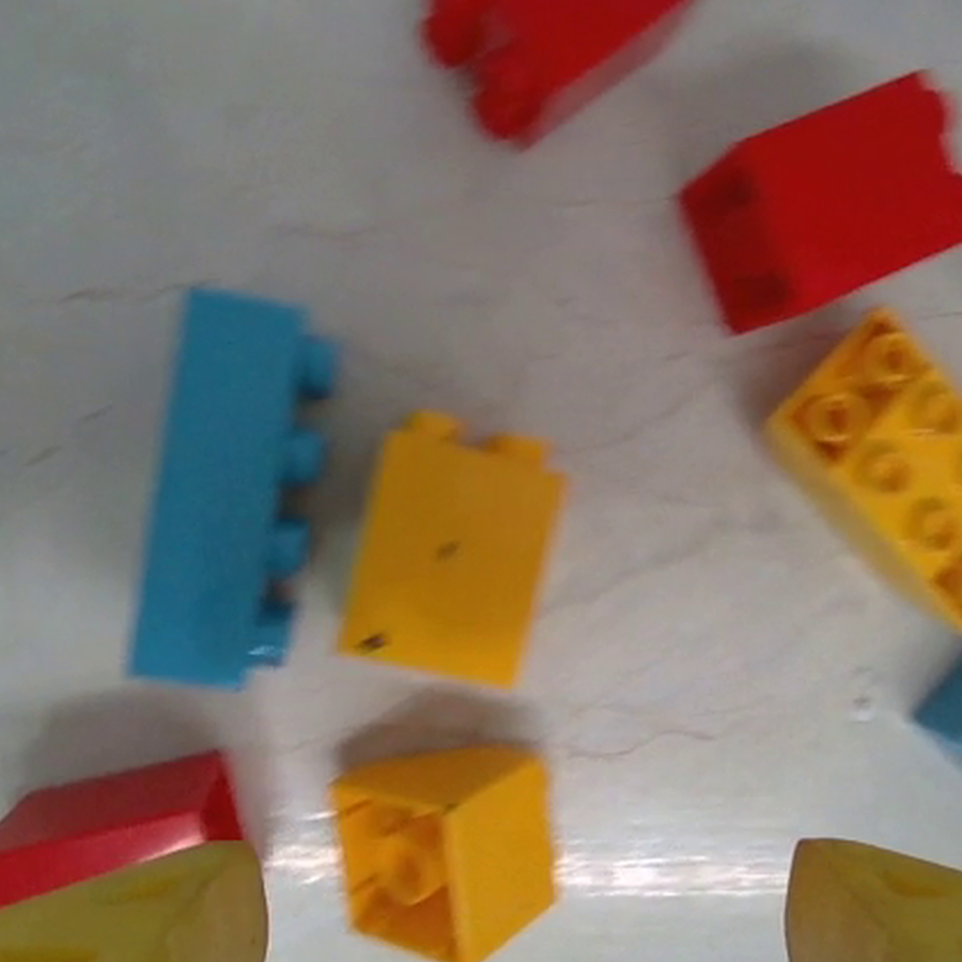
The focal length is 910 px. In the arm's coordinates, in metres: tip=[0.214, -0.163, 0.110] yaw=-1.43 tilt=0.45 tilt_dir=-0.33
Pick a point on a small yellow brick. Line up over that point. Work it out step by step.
Small yellow brick: at (444, 850)
Spot straight below the gripper: (424, 695)
Error right in the image ≈ 0.001 m
Error up in the image ≈ -0.023 m
Image right, in the arm's axes = (cos(yaw), sin(yaw)) = (cos(-1.43), sin(-1.43)) = (0.140, -0.990)
Image up, in the arm's axes = (-sin(yaw), cos(yaw)) = (0.990, 0.140)
Move = error right * image right + error up * image up = 0.001 * (0.140, -0.990) + (-0.023) * (0.990, 0.140) = (-0.023, -0.004) m
New position = tip + move = (0.214, -0.163) + (-0.023, -0.004) = (0.191, -0.167) m
Distance to move = sqrt((-0.023)^2 + (-0.004)^2) = 0.023 m
Lined up before the move (within 0.02 m)? 0.023 >= 0.02, so no
